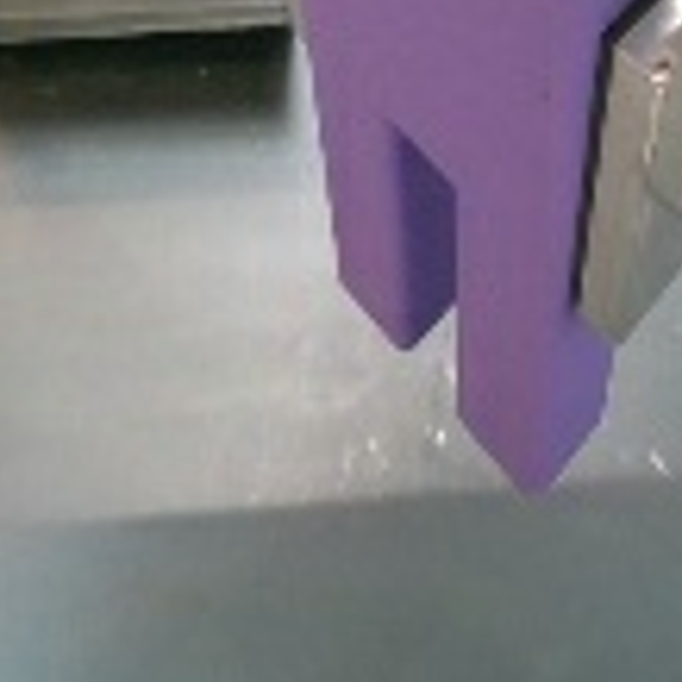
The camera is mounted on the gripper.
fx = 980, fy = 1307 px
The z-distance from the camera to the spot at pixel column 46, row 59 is 37 centimeters.
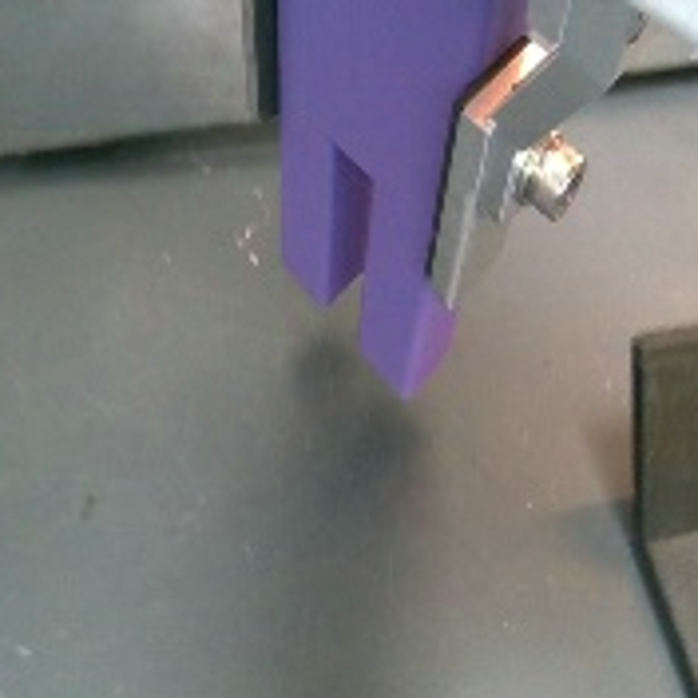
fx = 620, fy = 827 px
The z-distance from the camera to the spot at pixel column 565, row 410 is 19 centimeters.
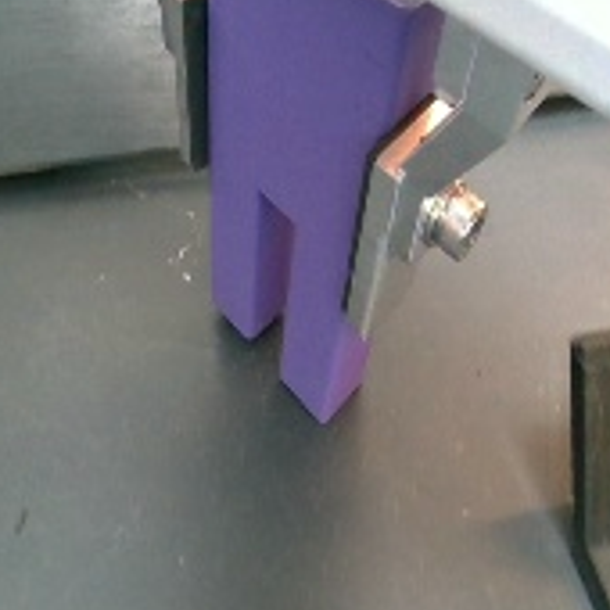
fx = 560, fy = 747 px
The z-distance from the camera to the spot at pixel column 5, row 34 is 21 centimeters.
